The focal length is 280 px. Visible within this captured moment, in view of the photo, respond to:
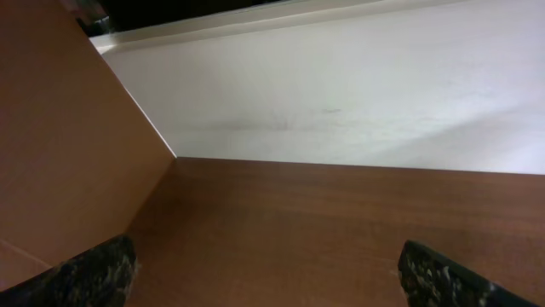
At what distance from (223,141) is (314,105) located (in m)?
0.305

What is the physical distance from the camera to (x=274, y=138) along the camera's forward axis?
0.716 meters

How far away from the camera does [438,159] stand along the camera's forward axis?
0.608m

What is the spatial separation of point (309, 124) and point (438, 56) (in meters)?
0.286

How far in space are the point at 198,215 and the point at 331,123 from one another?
0.404 meters

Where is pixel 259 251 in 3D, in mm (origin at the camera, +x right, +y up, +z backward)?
(-30, -210, -594)

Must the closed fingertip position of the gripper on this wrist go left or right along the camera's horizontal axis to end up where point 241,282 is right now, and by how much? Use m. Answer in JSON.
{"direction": "left", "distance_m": 0.063}

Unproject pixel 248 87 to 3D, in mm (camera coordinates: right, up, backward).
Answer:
(-55, 149, -618)

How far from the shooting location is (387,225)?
566mm

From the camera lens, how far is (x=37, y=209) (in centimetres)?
55.2

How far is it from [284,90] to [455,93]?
32.0 cm

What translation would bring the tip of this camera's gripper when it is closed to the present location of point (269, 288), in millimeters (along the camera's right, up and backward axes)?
(-6, -227, -439)

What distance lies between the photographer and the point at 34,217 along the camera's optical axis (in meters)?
0.547

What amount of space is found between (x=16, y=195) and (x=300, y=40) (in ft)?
2.000

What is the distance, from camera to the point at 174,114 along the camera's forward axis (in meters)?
0.761

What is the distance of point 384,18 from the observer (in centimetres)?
43.6

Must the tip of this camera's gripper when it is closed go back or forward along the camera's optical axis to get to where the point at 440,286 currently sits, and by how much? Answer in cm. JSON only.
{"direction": "back", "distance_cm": 1.8}

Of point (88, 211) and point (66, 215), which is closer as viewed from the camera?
point (66, 215)

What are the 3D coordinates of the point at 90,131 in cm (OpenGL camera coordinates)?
(-43.4, 5.3, -65.2)

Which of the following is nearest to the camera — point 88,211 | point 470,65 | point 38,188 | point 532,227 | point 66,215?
point 470,65

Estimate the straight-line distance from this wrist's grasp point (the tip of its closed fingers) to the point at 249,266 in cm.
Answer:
52.5

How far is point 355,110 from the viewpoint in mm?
580

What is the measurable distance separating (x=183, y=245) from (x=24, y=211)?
1.038 feet

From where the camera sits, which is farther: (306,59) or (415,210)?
(415,210)

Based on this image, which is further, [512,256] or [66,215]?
[66,215]

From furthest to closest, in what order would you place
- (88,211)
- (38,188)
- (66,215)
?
(88,211), (66,215), (38,188)

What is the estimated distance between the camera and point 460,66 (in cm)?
45.6
